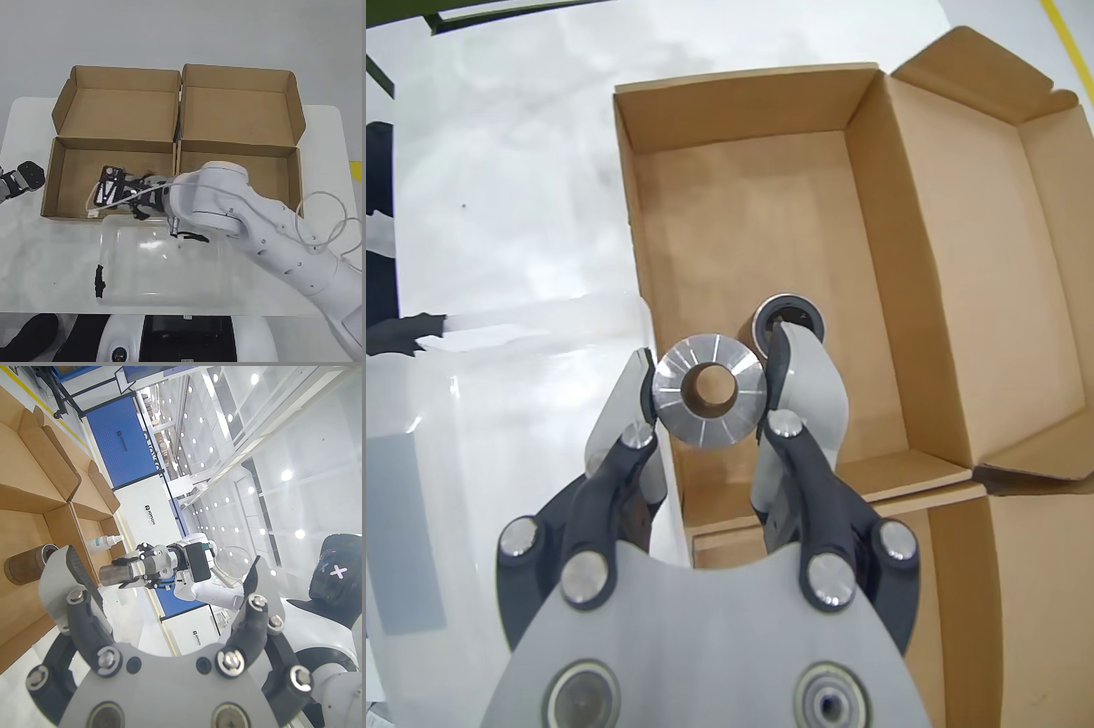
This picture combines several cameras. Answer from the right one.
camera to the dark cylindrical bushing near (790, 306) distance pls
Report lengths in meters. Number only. 0.220
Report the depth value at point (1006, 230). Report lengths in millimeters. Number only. 277
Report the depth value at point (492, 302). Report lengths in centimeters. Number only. 27.2
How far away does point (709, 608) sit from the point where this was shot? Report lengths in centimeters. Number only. 5.5
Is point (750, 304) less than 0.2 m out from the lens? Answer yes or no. no
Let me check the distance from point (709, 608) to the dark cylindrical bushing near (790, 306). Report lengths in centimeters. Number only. 18.8
